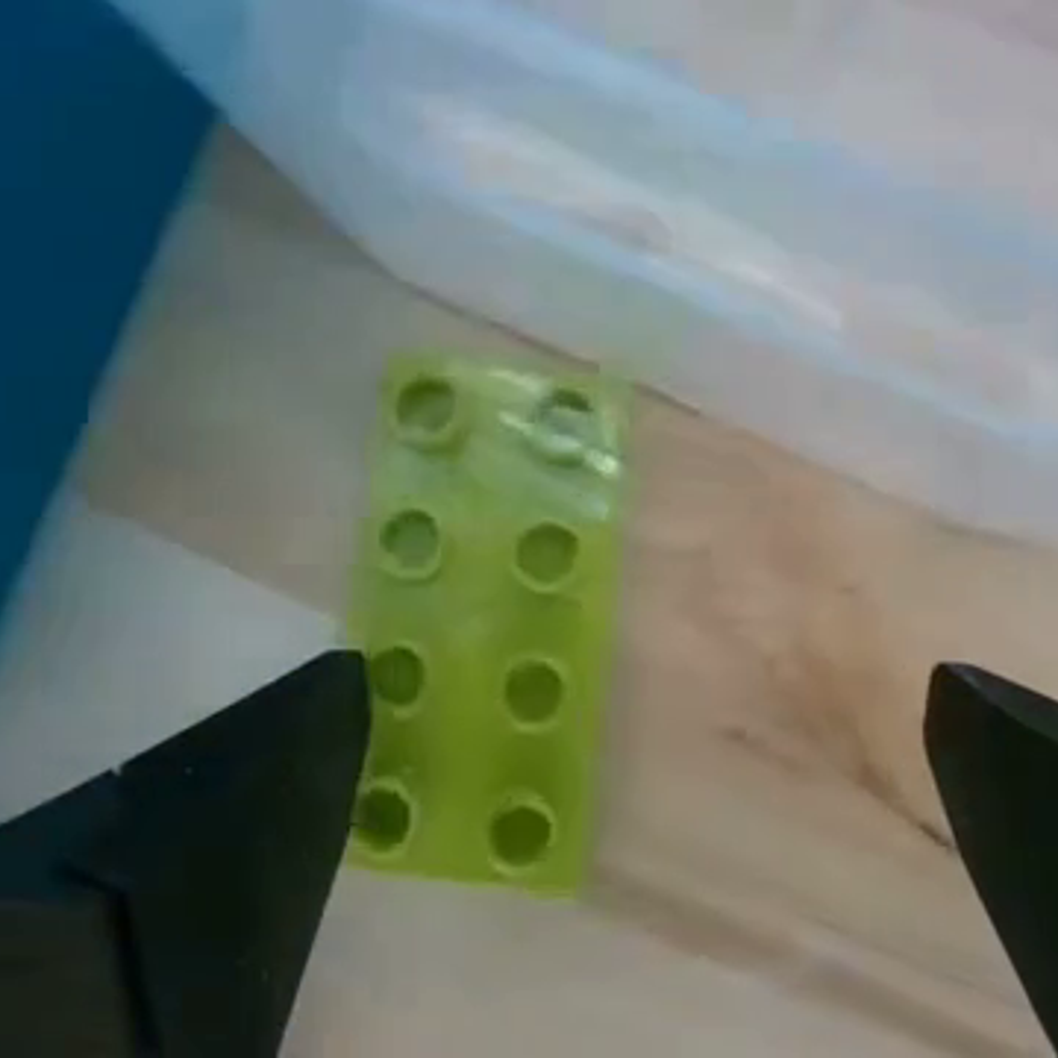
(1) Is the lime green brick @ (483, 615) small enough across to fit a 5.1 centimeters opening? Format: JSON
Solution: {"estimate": true}
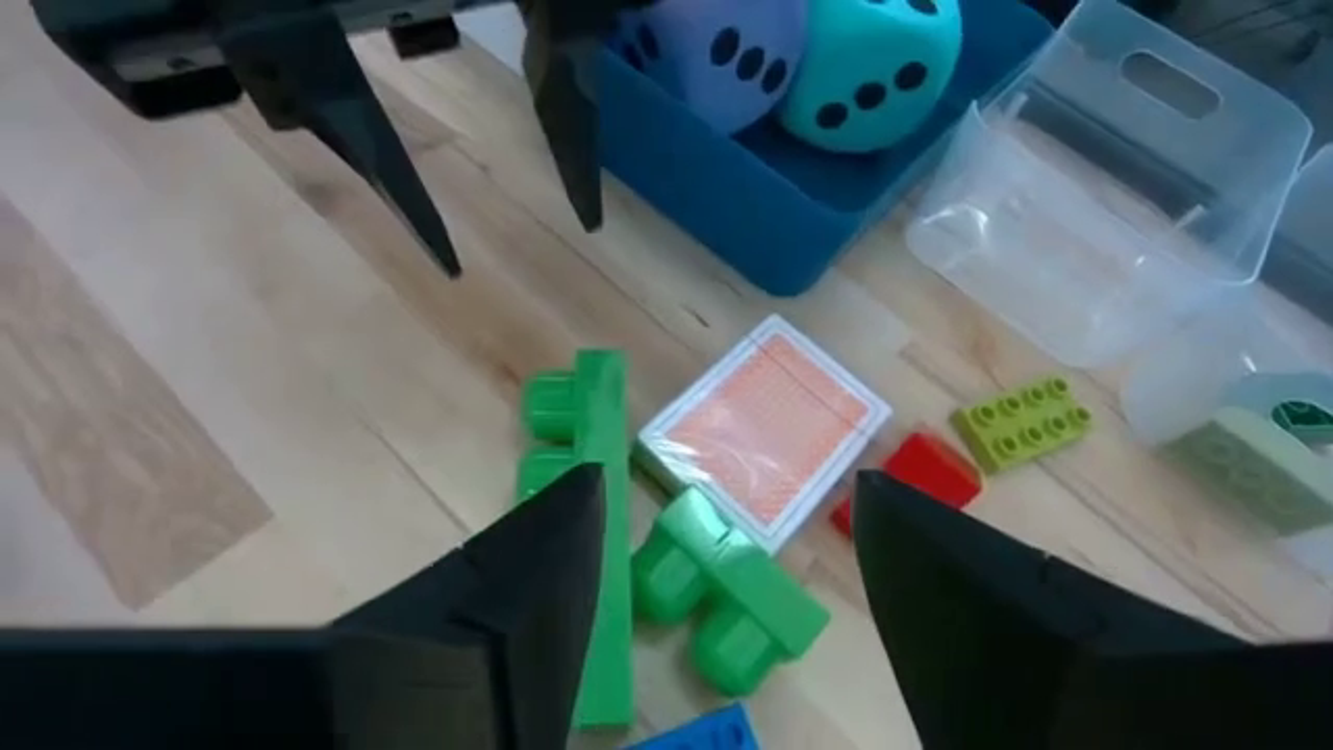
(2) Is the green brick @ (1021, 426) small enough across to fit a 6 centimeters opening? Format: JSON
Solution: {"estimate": true}
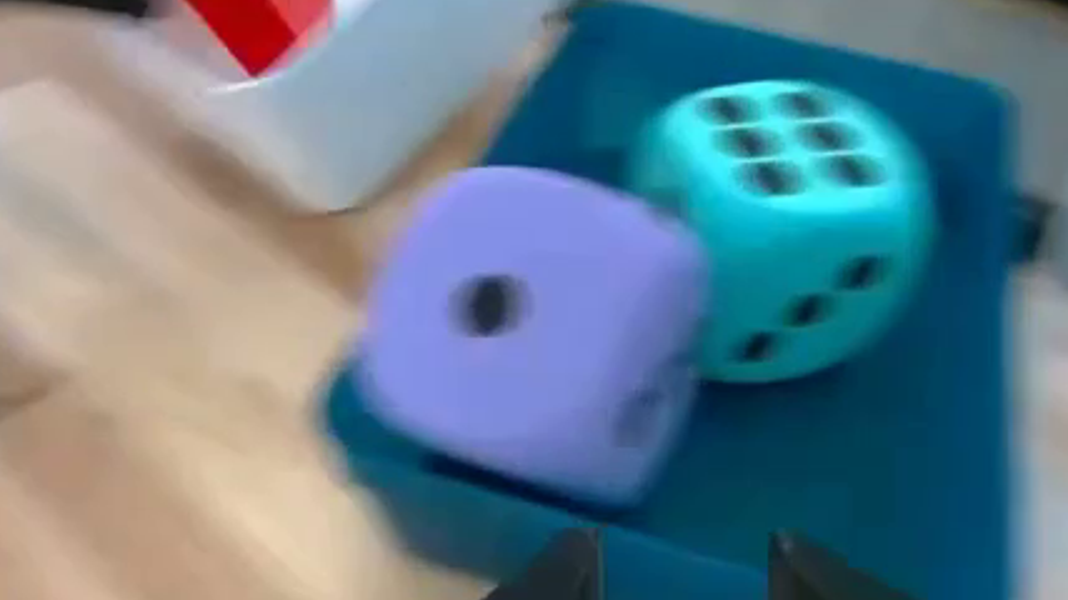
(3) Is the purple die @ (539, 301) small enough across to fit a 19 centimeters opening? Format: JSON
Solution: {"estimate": true}
